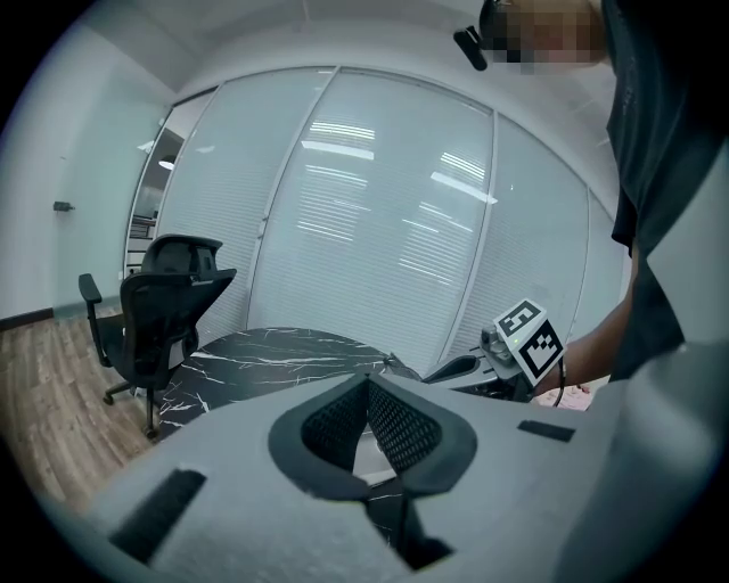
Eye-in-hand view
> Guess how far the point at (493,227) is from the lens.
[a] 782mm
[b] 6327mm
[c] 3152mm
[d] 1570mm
a
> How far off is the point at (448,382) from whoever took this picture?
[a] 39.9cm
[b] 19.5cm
b
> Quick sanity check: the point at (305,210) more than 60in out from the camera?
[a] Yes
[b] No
b
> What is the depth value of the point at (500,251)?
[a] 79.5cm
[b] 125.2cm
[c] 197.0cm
a
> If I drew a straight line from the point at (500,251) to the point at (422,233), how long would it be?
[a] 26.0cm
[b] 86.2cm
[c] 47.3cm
c
